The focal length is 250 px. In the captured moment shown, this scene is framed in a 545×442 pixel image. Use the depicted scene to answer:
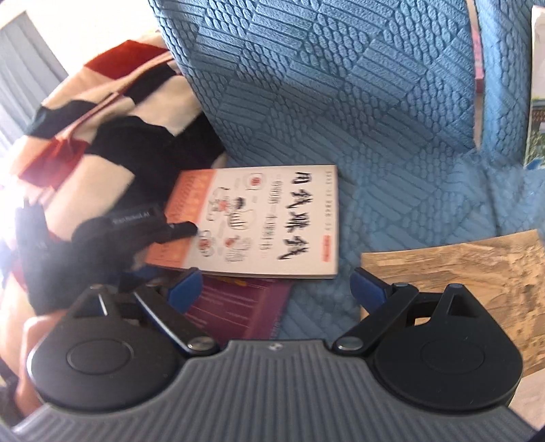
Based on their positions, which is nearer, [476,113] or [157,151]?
[476,113]

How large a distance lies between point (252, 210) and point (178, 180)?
121mm

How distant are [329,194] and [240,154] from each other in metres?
0.162

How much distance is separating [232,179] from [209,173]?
34 millimetres

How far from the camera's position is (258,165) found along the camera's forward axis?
13.87 inches

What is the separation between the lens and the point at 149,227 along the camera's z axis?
0.617 ft

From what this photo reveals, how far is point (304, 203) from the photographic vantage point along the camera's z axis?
26.6 centimetres

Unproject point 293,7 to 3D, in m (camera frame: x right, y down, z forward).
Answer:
(0.018, -0.202, 0.194)

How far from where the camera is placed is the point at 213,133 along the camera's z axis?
363 mm

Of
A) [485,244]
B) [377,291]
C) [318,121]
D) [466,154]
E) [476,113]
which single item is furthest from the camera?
[318,121]

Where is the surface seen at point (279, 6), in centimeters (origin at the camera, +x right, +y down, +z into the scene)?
(0.4, -20.6, 19.7)

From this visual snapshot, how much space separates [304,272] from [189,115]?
0.875 ft

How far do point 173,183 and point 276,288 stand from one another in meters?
0.193

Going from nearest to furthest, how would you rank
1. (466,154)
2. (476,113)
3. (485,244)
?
1. (485,244)
2. (476,113)
3. (466,154)

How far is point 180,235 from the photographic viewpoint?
23.6cm

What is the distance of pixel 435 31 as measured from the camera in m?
0.154

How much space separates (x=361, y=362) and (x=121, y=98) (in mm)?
409

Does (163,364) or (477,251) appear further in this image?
(477,251)

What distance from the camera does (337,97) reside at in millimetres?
261

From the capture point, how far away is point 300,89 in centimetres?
27.0

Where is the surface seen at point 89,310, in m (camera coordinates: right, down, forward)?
(-0.063, 0.035, 0.063)

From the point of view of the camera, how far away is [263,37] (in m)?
0.231

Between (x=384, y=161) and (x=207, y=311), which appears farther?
(x=384, y=161)
